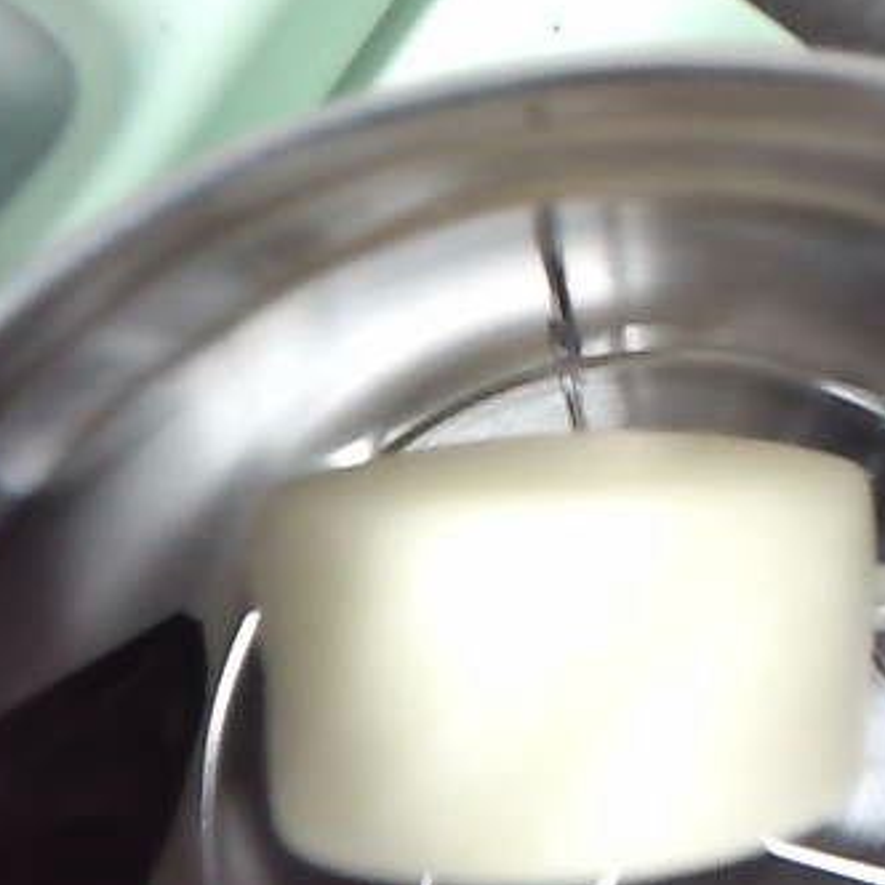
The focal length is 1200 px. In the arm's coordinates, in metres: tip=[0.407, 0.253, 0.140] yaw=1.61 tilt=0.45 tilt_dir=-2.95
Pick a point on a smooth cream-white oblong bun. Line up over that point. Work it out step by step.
Smooth cream-white oblong bun: at (569, 649)
Spot straight below the gripper: (595, 652)
Error right in the image ≈ -0.001 m
Error up in the image ≈ 0.004 m
Image right, in the arm's axes = (cos(yaw), sin(yaw)) = (cos(1.61), sin(1.61)) = (-0.039, 0.999)
Image up, in the arm's axes = (-sin(yaw), cos(yaw)) = (-0.999, -0.039)
Move = error right × image right + error up × image up = -0.001 × (-0.039, 0.999) + 0.004 × (-0.999, -0.039) = (-0.004, -0.001) m
New position = tip + move = (0.407, 0.253) + (-0.004, -0.001) = (0.403, 0.252) m
Distance to move = √((-0.004)² + (-0.001)²) = 0.004 m
Lined up before the move (within 0.02 m)? 0.004 < 0.02, so yes
